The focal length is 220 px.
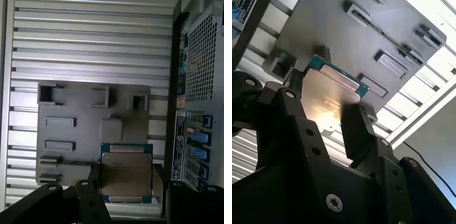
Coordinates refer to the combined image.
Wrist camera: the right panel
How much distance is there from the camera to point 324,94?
0.449ft

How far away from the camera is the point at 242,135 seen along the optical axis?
417 millimetres

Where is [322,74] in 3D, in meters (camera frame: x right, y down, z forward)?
(-0.014, -0.023, 0.133)

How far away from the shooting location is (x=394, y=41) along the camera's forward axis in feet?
1.118

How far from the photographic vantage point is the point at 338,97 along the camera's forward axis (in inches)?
5.48

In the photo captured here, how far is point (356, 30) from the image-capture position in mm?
325

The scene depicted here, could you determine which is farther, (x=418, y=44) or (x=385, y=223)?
(x=418, y=44)

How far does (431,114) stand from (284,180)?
41.0cm

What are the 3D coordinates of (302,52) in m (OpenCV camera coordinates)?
(-0.066, -0.094, 0.334)

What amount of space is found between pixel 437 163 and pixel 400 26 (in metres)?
1.664

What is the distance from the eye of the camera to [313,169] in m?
0.069

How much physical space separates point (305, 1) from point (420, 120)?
302mm

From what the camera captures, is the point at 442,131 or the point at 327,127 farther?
the point at 442,131

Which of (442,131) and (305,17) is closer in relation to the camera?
(305,17)

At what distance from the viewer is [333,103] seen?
0.483 feet

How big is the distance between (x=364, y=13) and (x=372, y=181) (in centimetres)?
25.6

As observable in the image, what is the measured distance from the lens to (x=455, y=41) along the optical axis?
361 mm
